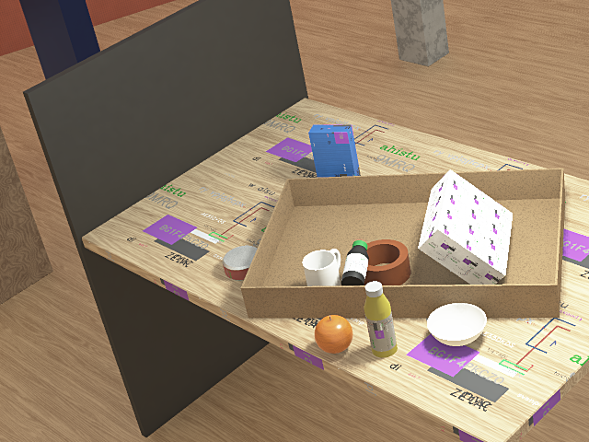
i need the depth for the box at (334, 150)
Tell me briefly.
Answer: 8.1 ft or so.
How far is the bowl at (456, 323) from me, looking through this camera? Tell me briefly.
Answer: 6.8 ft from the camera.
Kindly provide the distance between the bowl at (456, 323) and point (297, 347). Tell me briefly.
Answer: Roughly 1.0 ft.
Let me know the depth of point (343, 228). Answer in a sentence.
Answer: Point (343, 228) sits about 7.9 ft away.
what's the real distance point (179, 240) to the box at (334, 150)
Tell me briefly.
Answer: Best guess: 1.3 ft.
